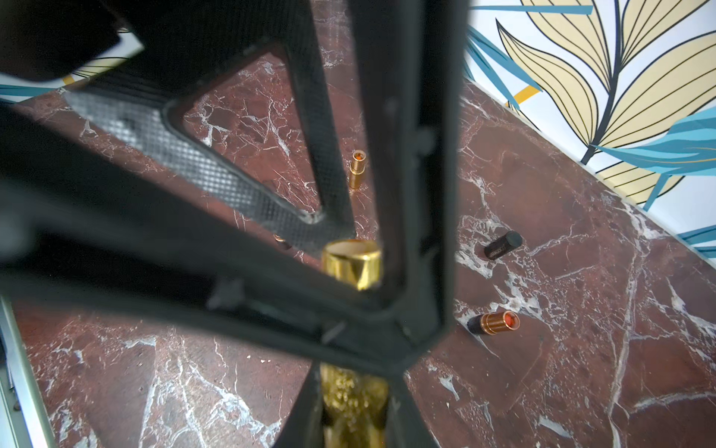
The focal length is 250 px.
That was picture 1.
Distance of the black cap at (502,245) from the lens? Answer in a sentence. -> From where the picture was taken, the black cap at (502,245) is about 0.308 metres away.
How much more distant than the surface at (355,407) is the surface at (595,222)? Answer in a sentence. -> Behind the surface at (355,407), at a greater camera distance, sits the surface at (595,222), by 0.309 metres.
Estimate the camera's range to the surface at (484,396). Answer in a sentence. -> The range from the camera to the surface at (484,396) is 0.270 metres.
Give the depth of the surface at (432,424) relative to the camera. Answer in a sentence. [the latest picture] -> The range from the camera to the surface at (432,424) is 0.255 metres.
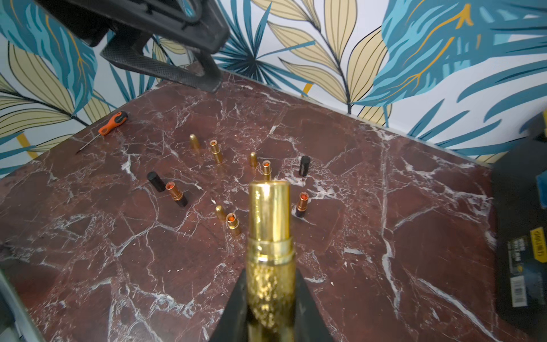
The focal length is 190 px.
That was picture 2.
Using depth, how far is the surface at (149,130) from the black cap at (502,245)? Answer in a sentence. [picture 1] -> In the real scene, the surface at (149,130) and the black cap at (502,245) are separated by 0.343 metres, point to point.
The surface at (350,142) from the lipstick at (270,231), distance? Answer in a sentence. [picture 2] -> distance from the surface at (350,142) to the lipstick at (270,231) is roughly 0.490 metres
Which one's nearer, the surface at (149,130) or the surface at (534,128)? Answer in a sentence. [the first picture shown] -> Of the surface at (149,130) and the surface at (534,128), the one in front from the camera's view is the surface at (149,130).
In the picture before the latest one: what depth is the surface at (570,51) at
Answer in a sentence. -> The range from the camera to the surface at (570,51) is 0.385 metres.
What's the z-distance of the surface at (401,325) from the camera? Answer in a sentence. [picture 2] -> Along the camera's viewing axis, the surface at (401,325) is 0.288 metres out.
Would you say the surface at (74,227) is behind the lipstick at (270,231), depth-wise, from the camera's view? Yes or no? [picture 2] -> Yes
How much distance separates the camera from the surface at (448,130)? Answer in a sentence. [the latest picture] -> Seen from the camera, the surface at (448,130) lies at a depth of 0.483 metres.
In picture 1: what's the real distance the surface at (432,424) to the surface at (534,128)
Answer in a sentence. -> The Euclidean distance from the surface at (432,424) to the surface at (534,128) measures 0.487 metres.
